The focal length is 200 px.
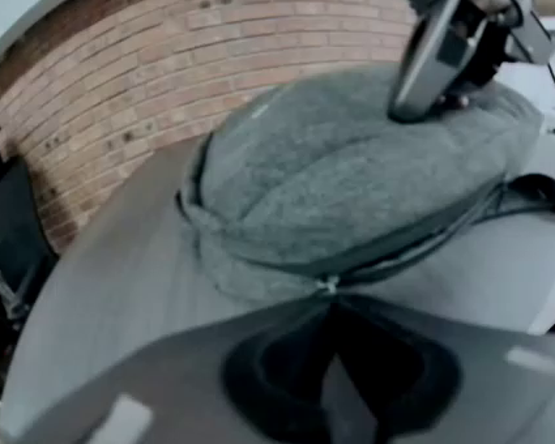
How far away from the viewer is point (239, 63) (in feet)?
1.81

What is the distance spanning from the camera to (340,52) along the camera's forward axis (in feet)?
1.80

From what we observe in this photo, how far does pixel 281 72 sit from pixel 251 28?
185 mm

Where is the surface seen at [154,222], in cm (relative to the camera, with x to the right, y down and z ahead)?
(-16.6, 0.4, 26.0)

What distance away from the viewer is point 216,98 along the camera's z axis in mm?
614

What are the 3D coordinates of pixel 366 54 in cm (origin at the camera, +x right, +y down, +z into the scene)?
(31.1, -66.4, 55.1)

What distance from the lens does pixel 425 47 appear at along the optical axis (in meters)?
0.07

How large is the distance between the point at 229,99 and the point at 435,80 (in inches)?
27.36

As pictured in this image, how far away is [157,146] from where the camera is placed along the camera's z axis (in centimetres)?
67.8

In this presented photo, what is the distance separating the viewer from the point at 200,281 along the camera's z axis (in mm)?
164

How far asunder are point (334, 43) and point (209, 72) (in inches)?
18.12

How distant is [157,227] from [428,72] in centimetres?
31.7

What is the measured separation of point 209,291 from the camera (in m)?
0.15

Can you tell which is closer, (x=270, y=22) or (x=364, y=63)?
(x=270, y=22)

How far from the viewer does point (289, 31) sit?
50.0 centimetres
